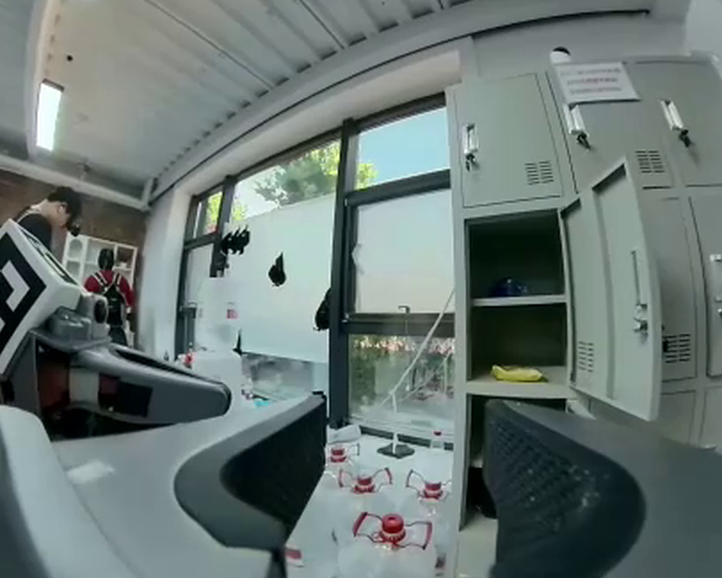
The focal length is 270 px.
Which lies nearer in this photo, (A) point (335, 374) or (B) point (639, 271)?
(B) point (639, 271)

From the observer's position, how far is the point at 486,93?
0.625 m

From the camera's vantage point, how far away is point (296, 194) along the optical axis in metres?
2.239

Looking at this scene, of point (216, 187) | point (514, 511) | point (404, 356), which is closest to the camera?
point (514, 511)

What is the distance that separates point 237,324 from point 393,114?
1798 millimetres

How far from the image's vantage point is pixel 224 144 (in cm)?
244.0

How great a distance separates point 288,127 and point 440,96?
1.244 meters

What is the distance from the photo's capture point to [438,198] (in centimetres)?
147.5

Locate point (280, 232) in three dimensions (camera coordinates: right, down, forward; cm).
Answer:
(-69.9, -47.9, 226.8)

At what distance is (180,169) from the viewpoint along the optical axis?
2.918m

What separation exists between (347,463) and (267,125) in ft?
8.136

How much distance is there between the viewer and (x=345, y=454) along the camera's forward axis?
1.134 metres

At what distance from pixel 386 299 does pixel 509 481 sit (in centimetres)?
154.1

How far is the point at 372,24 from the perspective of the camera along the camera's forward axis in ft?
4.272

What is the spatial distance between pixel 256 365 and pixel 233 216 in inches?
63.22

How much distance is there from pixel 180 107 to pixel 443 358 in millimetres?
3148

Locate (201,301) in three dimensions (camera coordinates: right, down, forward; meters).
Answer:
(-0.988, 0.085, 1.592)

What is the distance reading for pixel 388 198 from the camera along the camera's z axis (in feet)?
5.423

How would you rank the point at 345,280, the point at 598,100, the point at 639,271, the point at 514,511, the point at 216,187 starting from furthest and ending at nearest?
the point at 216,187
the point at 345,280
the point at 598,100
the point at 639,271
the point at 514,511

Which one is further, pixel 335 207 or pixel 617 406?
pixel 335 207

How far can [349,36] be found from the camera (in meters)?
1.416

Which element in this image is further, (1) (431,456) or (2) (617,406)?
(1) (431,456)

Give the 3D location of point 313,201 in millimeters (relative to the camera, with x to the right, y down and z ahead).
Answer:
(-383, -682, 2069)
